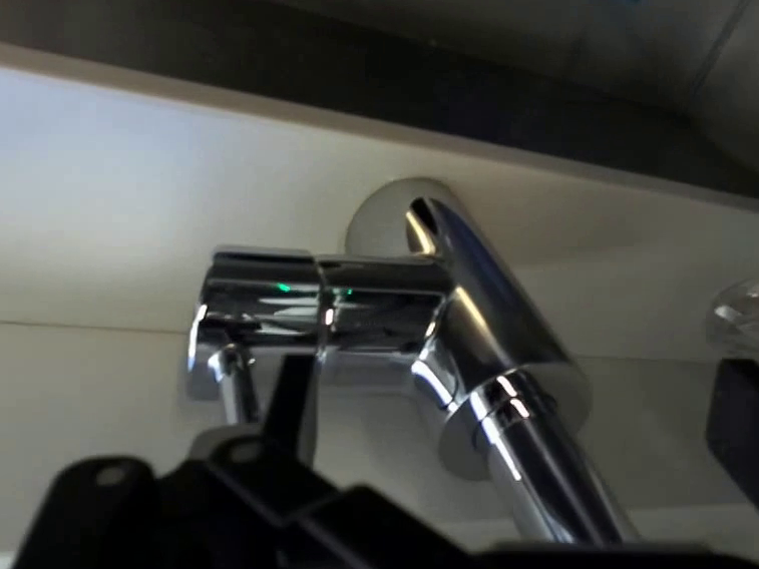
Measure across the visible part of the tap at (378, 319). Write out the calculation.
True size ≈ 12.2 cm
Endpoints: (214, 257), (589, 400)
Size in the image = √((589 - 214)² + (400 - 257)²) = 401 px
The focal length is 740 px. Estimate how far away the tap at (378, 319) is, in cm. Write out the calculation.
Depth = focal length · true size / size in the image = 740 · 12.2 / 401 = 22.5 cm
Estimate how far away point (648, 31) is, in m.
0.48
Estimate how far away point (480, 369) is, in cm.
22.4
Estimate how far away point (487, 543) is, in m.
0.28
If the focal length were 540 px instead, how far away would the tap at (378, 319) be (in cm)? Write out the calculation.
Depth = focal length · true size / size in the image = 540 · 12.2 / 401 = 16.4 cm
